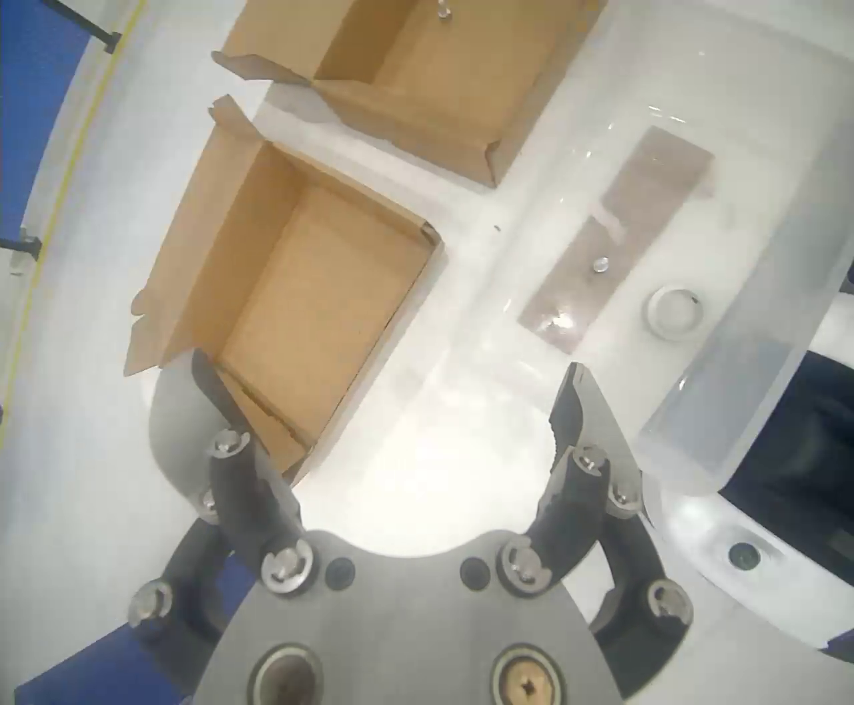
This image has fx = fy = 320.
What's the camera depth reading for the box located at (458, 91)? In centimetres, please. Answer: About 33.2cm.
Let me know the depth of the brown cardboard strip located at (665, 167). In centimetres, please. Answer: 27.2cm, roughly.
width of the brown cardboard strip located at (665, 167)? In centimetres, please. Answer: About 5.9cm, judging by the image.
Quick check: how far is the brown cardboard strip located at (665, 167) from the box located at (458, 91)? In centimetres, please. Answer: I'd say 22.1cm.
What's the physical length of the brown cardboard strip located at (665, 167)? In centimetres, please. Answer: 21.8cm or so.
